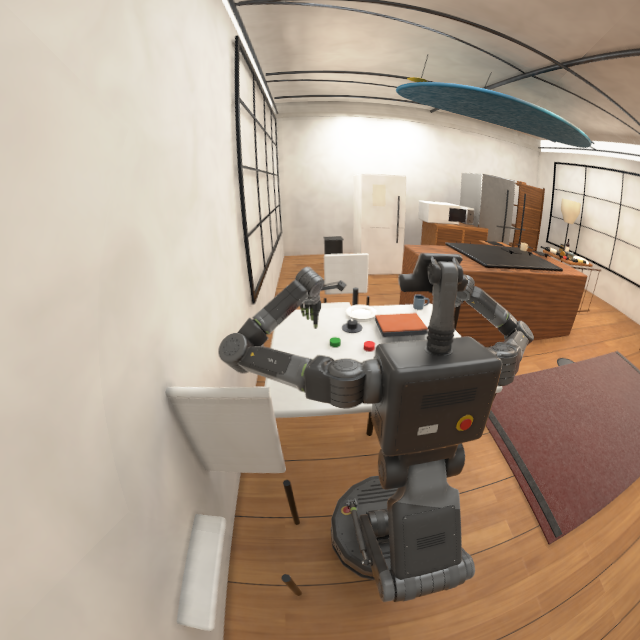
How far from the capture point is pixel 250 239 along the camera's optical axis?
2.278 metres

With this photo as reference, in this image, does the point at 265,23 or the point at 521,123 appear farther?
the point at 521,123

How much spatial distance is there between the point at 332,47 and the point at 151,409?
3634 millimetres

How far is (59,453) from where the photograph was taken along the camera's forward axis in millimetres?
313

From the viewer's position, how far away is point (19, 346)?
0.869ft

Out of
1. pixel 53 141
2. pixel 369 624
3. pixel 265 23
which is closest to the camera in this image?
pixel 53 141

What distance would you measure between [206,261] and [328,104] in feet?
16.344

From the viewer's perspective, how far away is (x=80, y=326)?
0.429 m

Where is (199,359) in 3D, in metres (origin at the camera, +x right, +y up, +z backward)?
(-0.502, -0.164, -1.098)

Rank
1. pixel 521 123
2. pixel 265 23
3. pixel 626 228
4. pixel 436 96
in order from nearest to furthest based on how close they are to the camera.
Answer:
1. pixel 265 23
2. pixel 436 96
3. pixel 521 123
4. pixel 626 228

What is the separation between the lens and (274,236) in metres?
4.079

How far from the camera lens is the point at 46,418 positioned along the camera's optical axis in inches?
11.94

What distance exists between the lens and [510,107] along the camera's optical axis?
2012 millimetres

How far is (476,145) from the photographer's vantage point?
4688 millimetres

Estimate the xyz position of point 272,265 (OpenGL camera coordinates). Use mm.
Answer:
(-644, 739, -3751)

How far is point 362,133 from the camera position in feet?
15.171

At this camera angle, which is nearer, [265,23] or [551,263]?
[265,23]

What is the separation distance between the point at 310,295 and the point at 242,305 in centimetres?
120.5

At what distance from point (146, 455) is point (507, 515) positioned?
1746 millimetres

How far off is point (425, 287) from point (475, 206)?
4.624 m

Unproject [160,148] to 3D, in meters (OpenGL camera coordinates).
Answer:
(-0.525, 0.564, -0.708)

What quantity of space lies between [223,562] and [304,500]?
568 millimetres

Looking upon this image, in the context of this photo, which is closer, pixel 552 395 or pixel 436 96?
pixel 552 395
